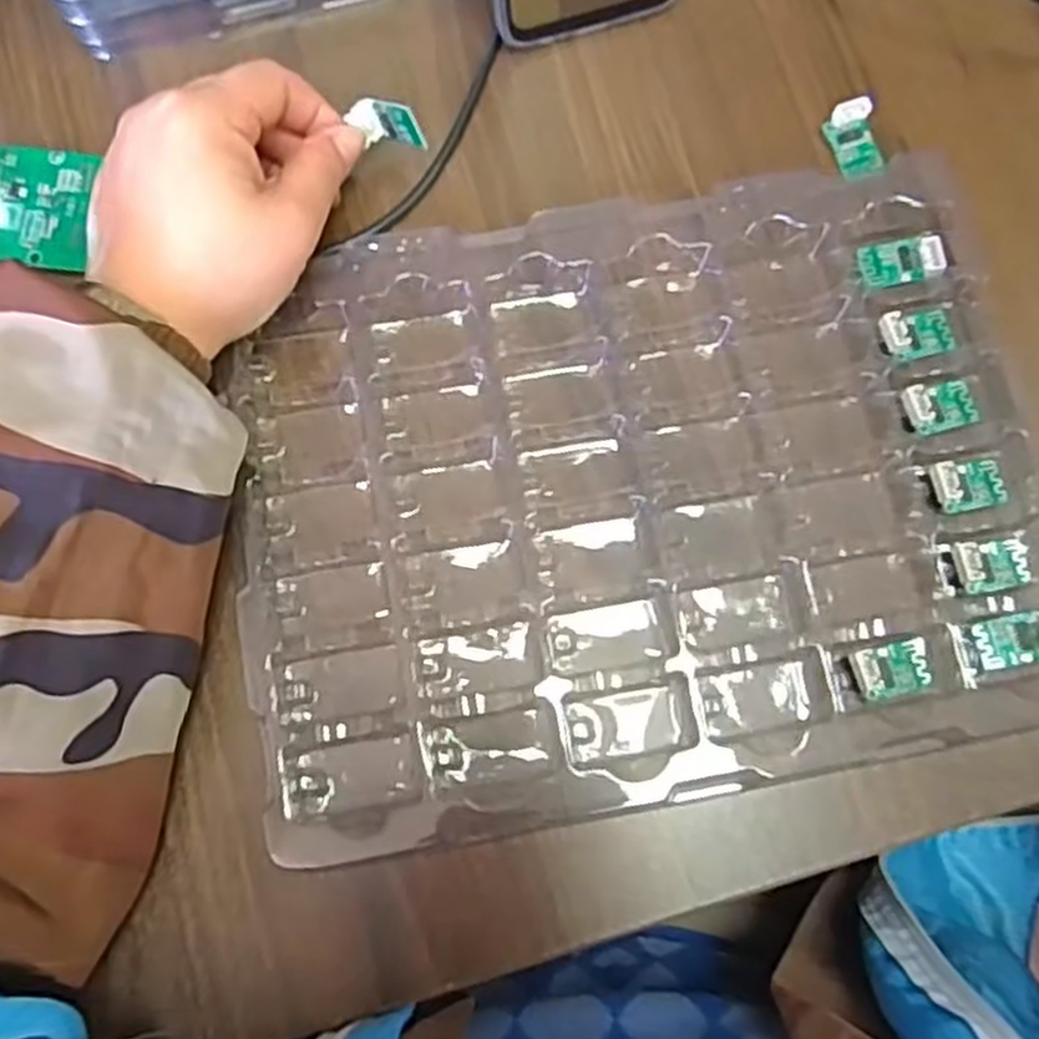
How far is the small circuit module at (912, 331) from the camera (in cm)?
34.3
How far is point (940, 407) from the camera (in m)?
0.332
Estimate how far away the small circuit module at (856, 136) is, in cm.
36.9
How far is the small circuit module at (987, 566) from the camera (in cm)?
32.7
